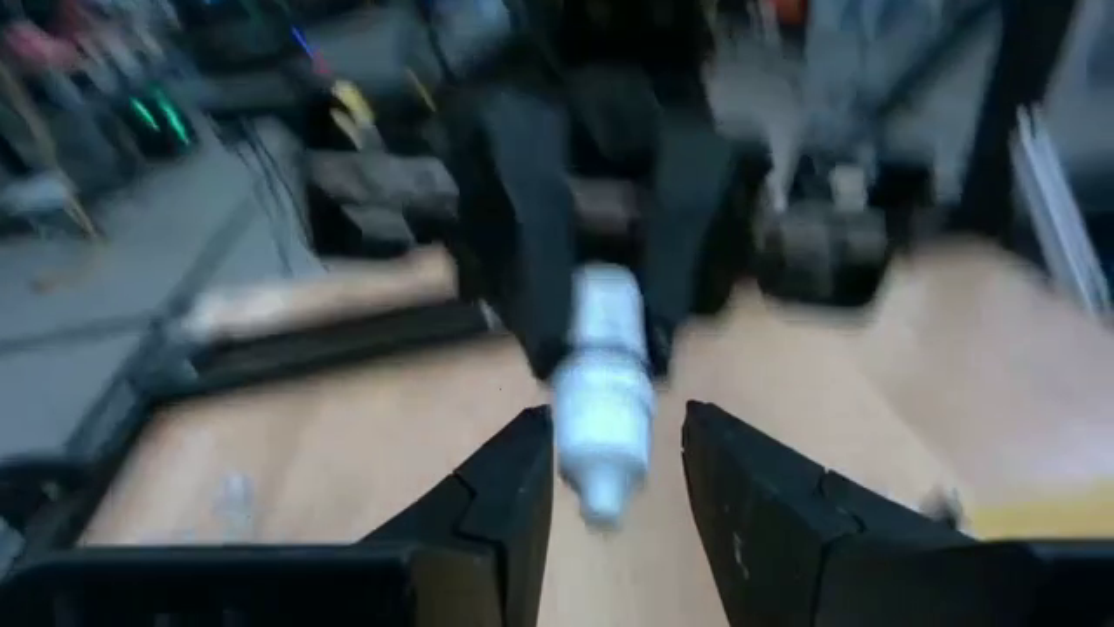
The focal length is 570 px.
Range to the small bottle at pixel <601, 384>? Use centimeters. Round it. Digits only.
9
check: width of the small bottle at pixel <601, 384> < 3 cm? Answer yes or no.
Yes
